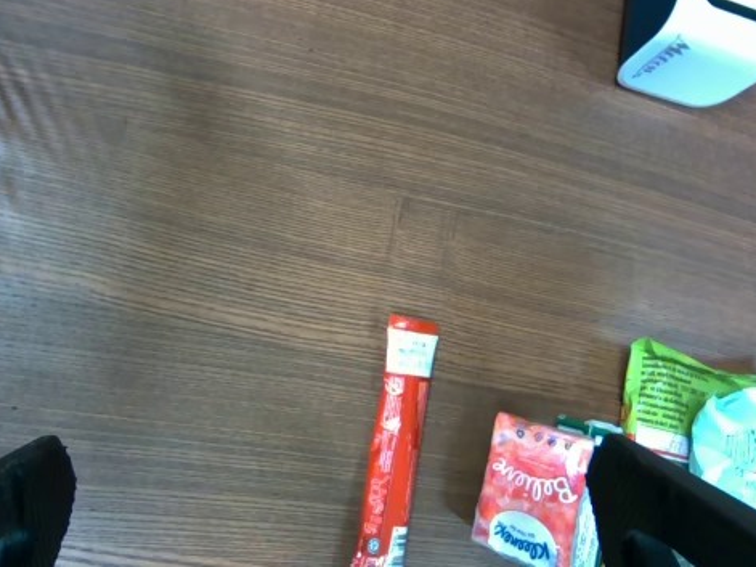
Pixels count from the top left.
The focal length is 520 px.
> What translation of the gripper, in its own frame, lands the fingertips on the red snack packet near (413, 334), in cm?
Right by 4.6 centimetres, down by 9.0 centimetres, forward by 18.8 centimetres.
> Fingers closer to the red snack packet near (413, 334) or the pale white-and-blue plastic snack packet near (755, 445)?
The red snack packet.
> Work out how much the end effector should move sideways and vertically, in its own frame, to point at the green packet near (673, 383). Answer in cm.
Right by 20.8 centimetres, down by 12.3 centimetres.
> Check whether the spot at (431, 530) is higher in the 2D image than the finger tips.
No.
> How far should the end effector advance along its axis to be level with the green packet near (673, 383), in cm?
About 18.6 centimetres.
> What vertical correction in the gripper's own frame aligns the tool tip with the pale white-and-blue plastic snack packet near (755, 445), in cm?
Down by 14.0 centimetres.
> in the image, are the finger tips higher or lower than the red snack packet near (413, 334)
Lower.
